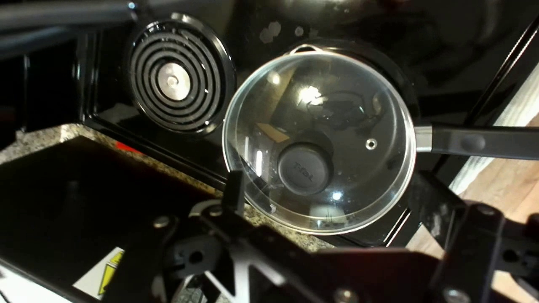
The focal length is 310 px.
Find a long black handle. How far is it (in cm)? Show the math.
Location: (494, 141)
Edge pixels: (485, 156), (486, 127)
Span in the image = sqrt((486 - 485)^2 + (156 - 127)^2) = 29 px
Actual span ≈ 2.7 cm
Depth = focal length * actual span / span in the image = 310 * 2.7 / 29 = 28.9 cm
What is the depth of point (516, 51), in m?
0.338
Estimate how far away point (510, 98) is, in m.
0.352
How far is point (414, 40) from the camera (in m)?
0.363
